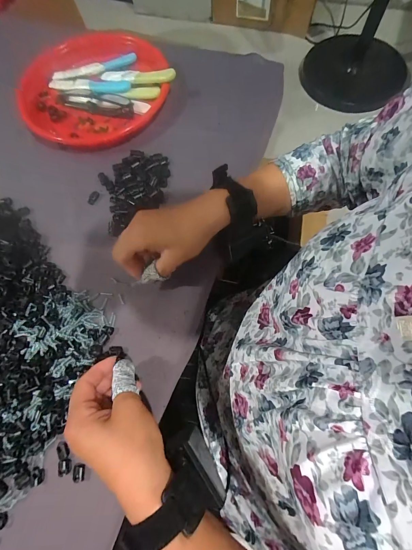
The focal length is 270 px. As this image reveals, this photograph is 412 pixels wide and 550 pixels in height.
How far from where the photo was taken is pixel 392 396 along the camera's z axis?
0.151 metres

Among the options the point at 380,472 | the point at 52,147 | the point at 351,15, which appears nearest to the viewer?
the point at 380,472

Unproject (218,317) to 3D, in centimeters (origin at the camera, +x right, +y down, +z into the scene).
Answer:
(2.1, 7.1, 44.4)

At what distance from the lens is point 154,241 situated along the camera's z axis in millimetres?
287

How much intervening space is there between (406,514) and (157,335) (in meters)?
0.262

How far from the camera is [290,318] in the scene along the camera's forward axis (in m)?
0.231

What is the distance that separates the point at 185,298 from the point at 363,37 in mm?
1435

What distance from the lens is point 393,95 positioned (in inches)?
47.51

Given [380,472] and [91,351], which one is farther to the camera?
[91,351]

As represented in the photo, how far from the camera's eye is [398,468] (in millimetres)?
134

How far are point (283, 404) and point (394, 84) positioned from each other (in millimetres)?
1587

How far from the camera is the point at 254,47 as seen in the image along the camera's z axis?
4.565 feet

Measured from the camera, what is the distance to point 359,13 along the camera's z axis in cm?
134.2

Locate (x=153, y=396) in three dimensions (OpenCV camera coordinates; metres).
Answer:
(-0.062, 0.145, 0.316)

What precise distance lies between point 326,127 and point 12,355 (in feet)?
4.567

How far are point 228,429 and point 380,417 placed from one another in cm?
22.3

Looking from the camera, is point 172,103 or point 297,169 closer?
point 297,169

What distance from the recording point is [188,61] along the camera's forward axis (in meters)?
0.470

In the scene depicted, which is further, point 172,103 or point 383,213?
point 172,103

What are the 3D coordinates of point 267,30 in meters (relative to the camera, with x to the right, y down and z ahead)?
(0.313, -1.244, 1.350)

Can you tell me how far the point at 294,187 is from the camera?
1.049 ft

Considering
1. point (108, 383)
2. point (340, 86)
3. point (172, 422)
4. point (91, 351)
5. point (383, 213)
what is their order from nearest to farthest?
1. point (383, 213)
2. point (108, 383)
3. point (91, 351)
4. point (172, 422)
5. point (340, 86)

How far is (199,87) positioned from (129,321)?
1.410 ft
